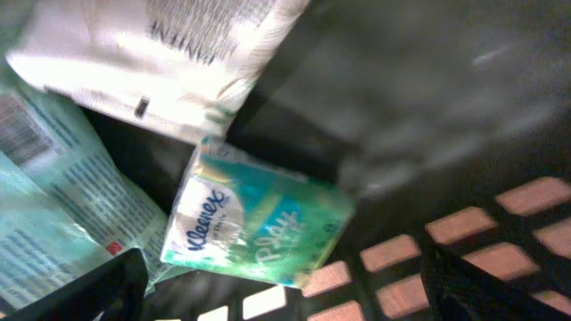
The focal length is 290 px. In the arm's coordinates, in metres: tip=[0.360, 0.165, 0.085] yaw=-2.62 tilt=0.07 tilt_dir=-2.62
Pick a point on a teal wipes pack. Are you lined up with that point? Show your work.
Teal wipes pack: at (260, 218)
Where the gripper would land: (279, 208)
Offset right in the picture ~ -0.008 m
Offset up in the picture ~ -0.004 m
Picture right, in the arm's axes = (cos(yaw), sin(yaw)) = (cos(-2.62), sin(-2.62)) = (-0.867, -0.498)
Picture up, in the arm's axes = (-sin(yaw), cos(yaw)) = (0.498, -0.867)
Move = offset right * picture right + offset up * picture up = -0.008 * (-0.867, -0.498) + (-0.004) * (0.498, -0.867) = (0.005, 0.007) m
New position = tip + move = (0.360, 0.165) + (0.005, 0.007) = (0.365, 0.172) m
Distance to move = sqrt(0.005**2 + 0.007**2) = 0.009 m
Lined up (within 0.02 m)? 0.009 < 0.02, so yes
